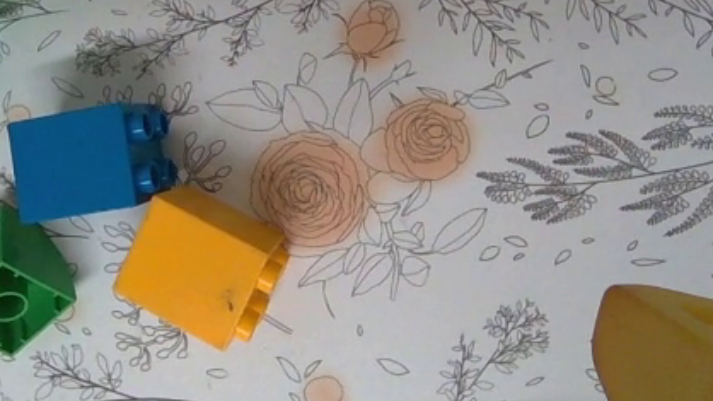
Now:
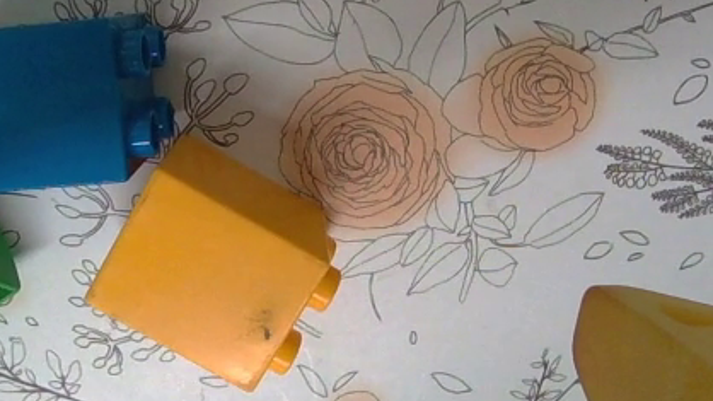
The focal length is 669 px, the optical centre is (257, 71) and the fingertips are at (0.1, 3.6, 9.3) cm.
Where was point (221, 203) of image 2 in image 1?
[195, 217]
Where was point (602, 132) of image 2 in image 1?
[478, 162]
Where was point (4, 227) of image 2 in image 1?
[67, 261]
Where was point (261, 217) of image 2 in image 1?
[222, 225]
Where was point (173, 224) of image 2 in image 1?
[165, 234]
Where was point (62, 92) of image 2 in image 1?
[94, 150]
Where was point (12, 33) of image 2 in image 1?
[65, 116]
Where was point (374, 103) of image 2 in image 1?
[312, 154]
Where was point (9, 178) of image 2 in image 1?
[62, 207]
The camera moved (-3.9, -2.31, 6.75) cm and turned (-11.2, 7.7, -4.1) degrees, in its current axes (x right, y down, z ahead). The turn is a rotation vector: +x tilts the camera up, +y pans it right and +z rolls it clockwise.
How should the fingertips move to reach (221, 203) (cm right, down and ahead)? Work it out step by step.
In image 1: (195, 217)
Lens distortion: small
Corrected for the turn = (195, 217) rotated by (11.2, -7.7, 4.1) degrees = (99, 78)
Parallax in y = 78 − 203 = -125 px
Pixels from centre = 78 − 71 = 7 px
Depth = (focal length × move down − pixels from centre × move ahead) / parallax = (669 × (-2.31) − 7 × 6.75) / (-125) = (-1545.39 − 47.25) / (-125) = -1592.64 / (-125) = 12.7 cm
Right of the camera = (x − centre x) × depth / focal length = (221 − 257) × 12.7 / 669 = -0.7 cm
Down from the camera = (y − centre y) × depth / focal length = (203 − 71) × 12.7 / 669 = 2.5 cm
From the fingertips = (right, down, depth) − fingertips = (-0.7, 2.5, 12.7) − (0.1, 3.6, 9.3) = (-0.8, -1.1, 3.4) cm
Is that point where the fingertips would close? no
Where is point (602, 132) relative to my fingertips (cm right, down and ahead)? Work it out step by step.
In image 1: (478, 162)
Lens distortion: small
Corrected for the turn = (478, 162) rotated by (11.2, -7.7, 4.1) degrees = (378, 41)
Parallax in x = 378 − 602 = -224 px
Pixels from centre = 378 − 257 = 121 px
Depth = (focal length × move right − pixels from centre × move ahead) / parallax = (669 × (-3.9) − 121 × 6.75) / (-224) = (-2609.1 − 816.75) / (-224) = -3425.85 / (-224) = 15.3 cm
Right of the camera = (x − centre x) × depth / focal length = (602 − 257) × 15.3 / 669 = 7.9 cm
Down from the camera = (y − centre y) × depth / focal length = (132 − 71) × 15.3 / 669 = 1.4 cm
From the fingertips = (right, down, depth) − fingertips = (7.9, 1.4, 15.3) − (0.1, 3.6, 9.3) = (7.8, -2.2, 6.0) cm
Is that point where the fingertips would close? no
